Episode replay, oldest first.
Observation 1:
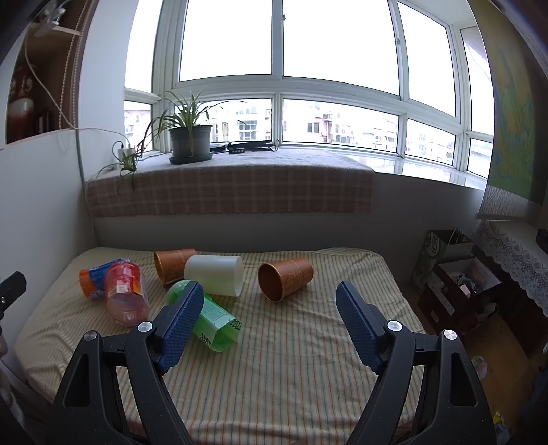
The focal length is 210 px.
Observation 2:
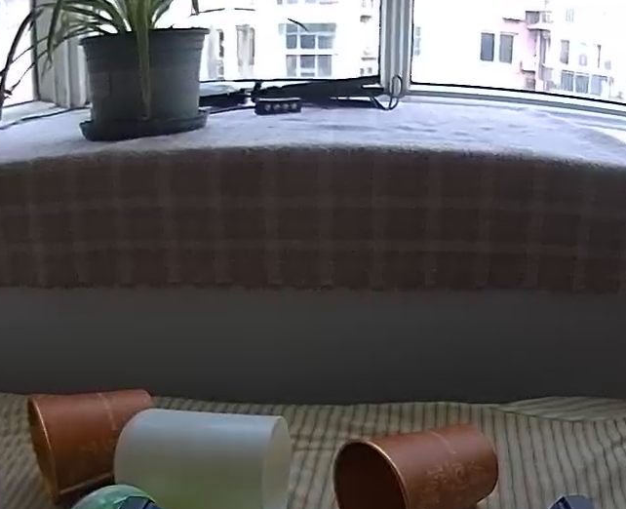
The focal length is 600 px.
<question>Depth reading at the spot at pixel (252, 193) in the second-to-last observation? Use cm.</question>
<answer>55.2</answer>
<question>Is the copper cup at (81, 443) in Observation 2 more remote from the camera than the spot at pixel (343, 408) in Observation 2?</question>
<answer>no</answer>
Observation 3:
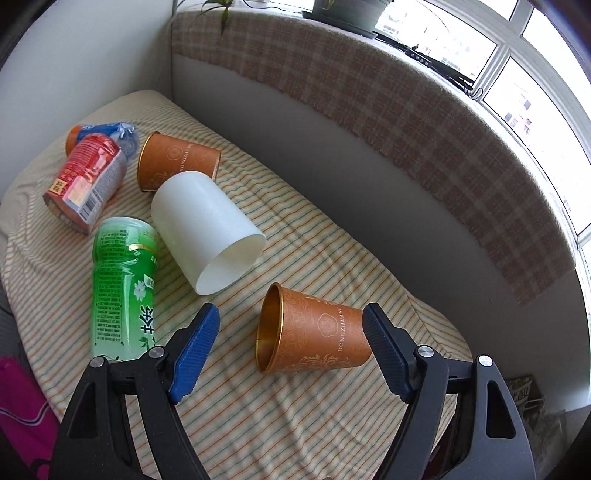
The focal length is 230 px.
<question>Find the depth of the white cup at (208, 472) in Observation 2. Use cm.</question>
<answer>31.6</answer>
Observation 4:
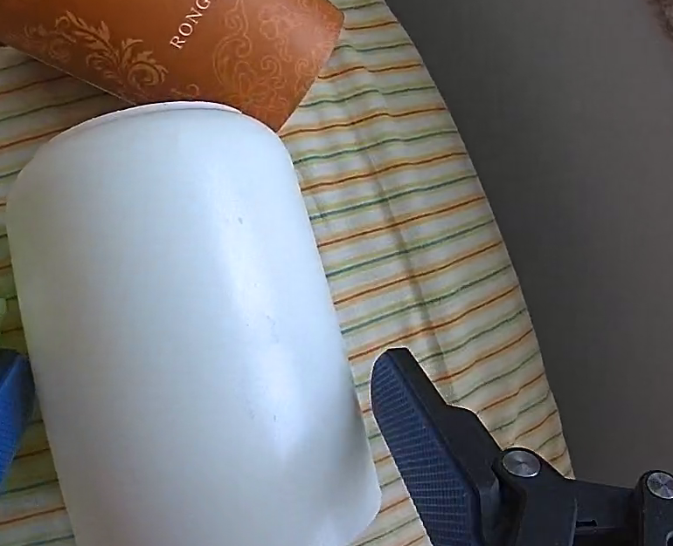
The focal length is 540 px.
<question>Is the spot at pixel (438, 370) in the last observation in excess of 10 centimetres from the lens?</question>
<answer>yes</answer>
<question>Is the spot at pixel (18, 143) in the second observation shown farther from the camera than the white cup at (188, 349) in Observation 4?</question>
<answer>yes</answer>
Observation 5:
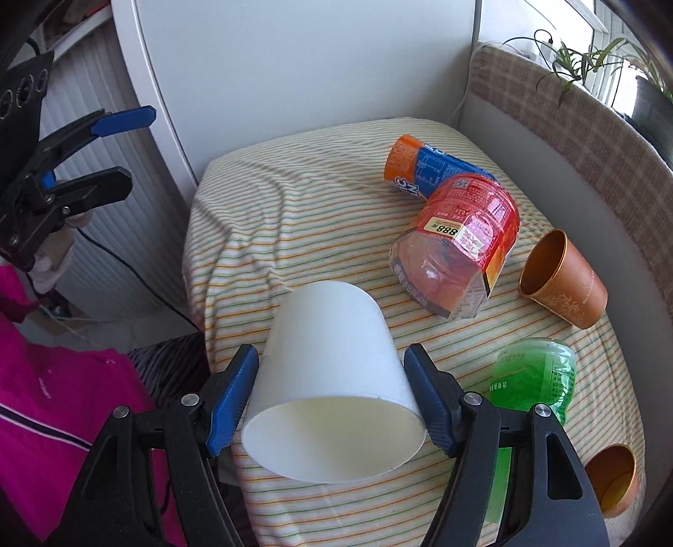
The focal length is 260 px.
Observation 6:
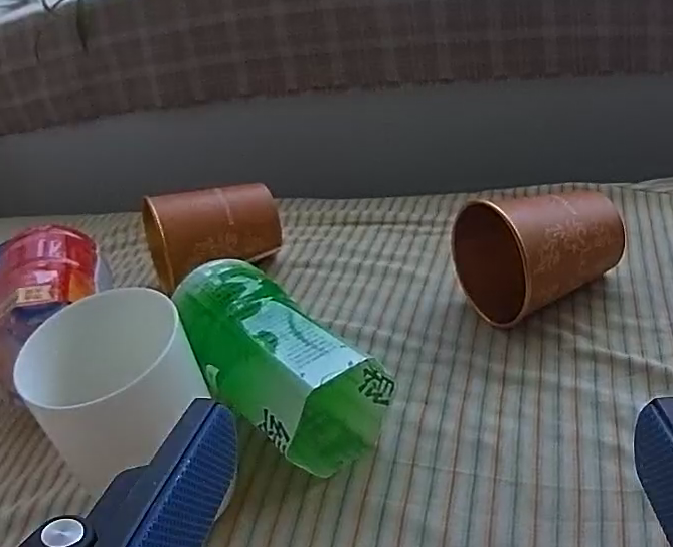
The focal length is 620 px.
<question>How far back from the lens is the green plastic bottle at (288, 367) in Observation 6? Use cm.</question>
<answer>25.8</answer>
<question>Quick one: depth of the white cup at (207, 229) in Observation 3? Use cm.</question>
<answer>15.4</answer>
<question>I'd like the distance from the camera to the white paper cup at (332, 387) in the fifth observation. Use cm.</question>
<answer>7.8</answer>
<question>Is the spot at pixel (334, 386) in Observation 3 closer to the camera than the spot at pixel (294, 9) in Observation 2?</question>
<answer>yes</answer>
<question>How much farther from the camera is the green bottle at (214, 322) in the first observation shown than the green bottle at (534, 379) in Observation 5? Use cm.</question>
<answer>13.9</answer>
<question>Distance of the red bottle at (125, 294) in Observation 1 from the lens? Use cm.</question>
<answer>25.5</answer>
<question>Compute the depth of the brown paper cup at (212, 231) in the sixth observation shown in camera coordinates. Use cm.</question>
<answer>39.6</answer>
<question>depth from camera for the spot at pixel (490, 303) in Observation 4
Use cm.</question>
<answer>20.2</answer>
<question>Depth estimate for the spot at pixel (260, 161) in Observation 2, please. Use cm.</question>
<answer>52.8</answer>
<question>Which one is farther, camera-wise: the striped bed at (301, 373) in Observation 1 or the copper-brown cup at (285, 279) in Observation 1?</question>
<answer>copper-brown cup</answer>
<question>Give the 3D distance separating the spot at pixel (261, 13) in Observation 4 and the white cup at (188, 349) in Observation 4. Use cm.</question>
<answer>8.0</answer>
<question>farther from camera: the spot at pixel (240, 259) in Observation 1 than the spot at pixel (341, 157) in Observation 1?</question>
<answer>no</answer>
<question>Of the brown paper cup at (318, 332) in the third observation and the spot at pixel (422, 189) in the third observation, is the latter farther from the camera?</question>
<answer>yes</answer>
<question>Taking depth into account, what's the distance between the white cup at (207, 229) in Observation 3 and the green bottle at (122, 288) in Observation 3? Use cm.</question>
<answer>8.1</answer>
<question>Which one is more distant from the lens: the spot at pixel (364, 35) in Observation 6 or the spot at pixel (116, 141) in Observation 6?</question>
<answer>spot at pixel (116, 141) in Observation 6</answer>
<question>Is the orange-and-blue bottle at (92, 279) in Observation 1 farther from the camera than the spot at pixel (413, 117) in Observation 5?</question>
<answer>no</answer>
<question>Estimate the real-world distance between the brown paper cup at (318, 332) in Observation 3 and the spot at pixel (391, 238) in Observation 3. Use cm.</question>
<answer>25.6</answer>
